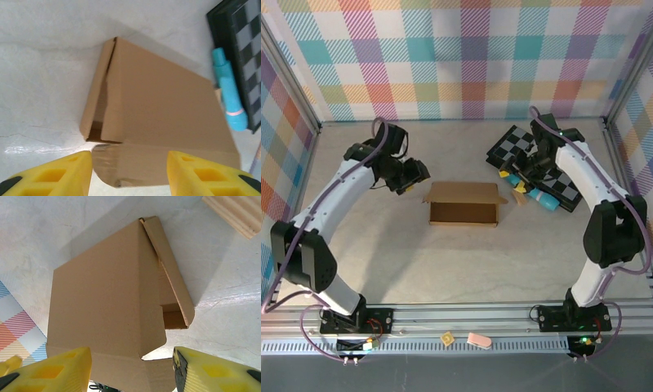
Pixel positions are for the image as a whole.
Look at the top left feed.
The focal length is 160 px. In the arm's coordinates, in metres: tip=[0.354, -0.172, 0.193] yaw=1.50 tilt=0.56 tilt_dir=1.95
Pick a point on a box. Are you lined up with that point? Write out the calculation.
Box: pixel (159, 110)
Where the gripper would land: (72, 100)
Offset right in the image ≈ 0.081 m
Offset up in the image ≈ -0.001 m
Image right, in the arm's axes = (cos(yaw), sin(yaw)) = (cos(1.50), sin(1.50)) = (0.071, 0.997)
Image up, in the arm's axes = (-sin(yaw), cos(yaw)) = (-0.997, 0.071)
Move = offset right · image right + offset up · image up = 0.081 · (0.071, 0.997) + (-0.001) · (-0.997, 0.071) = (0.007, 0.081) m
Goal = tip + move = (0.354, -0.172) + (0.007, 0.081) = (0.361, -0.091) m
Distance to move = √(0.007² + 0.081²) = 0.081 m
Lined up (within 0.02 m)? 0.081 ≥ 0.02, so no
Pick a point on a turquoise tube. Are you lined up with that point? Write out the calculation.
Turquoise tube: pixel (231, 95)
Where the gripper would land: (72, 100)
Offset right in the image ≈ 0.350 m
Offset up in the image ≈ -0.022 m (measured parallel to the ground, though from here the point appears above the landing spot)
Image right, in the arm's axes = (cos(yaw), sin(yaw)) = (cos(1.50), sin(1.50)) = (0.071, 0.997)
Image up, in the arm's axes = (-sin(yaw), cos(yaw)) = (-0.997, 0.071)
Move = offset right · image right + offset up · image up = 0.350 · (0.071, 0.997) + (-0.022) · (-0.997, 0.071) = (0.047, 0.347) m
Goal = tip + move = (0.354, -0.172) + (0.047, 0.347) = (0.401, 0.175) m
Distance to move = √(0.047² + 0.347²) = 0.350 m
Lined up (within 0.02 m)? 0.350 ≥ 0.02, so no
